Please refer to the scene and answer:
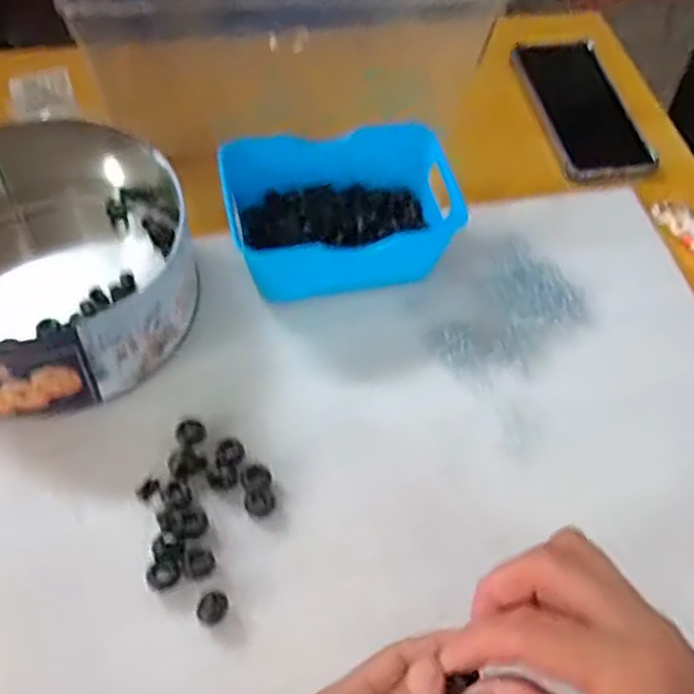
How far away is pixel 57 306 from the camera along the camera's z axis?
0.521m

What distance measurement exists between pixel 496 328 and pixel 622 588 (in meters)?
0.241

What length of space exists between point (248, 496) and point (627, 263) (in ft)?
1.025

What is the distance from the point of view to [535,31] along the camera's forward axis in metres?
0.716

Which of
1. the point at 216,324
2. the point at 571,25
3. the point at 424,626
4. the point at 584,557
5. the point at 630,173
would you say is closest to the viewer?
the point at 584,557

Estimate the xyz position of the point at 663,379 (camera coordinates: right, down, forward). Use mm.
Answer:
(212, 22, 510)

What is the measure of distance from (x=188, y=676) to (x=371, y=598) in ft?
0.337

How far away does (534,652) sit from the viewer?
27.7cm

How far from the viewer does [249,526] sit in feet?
1.427

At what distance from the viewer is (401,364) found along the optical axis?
50.0 centimetres

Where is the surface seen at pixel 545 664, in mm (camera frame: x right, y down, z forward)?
(71, 114, 274)

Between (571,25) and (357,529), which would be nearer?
(357,529)

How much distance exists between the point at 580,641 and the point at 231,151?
1.206 ft

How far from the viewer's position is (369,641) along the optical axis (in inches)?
16.07

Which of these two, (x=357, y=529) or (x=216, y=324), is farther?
(x=216, y=324)

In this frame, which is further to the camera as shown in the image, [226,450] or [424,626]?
[226,450]

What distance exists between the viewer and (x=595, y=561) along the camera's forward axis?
305mm

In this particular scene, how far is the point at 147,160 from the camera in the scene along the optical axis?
19.56 inches

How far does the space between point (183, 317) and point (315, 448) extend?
12.0 centimetres

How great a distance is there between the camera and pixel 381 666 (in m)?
0.321

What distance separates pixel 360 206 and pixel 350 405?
152 mm

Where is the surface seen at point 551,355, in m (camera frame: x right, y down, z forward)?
(0.139, 0.005, 0.519)

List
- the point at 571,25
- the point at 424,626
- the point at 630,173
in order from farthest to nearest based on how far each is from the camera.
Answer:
the point at 571,25 > the point at 630,173 > the point at 424,626
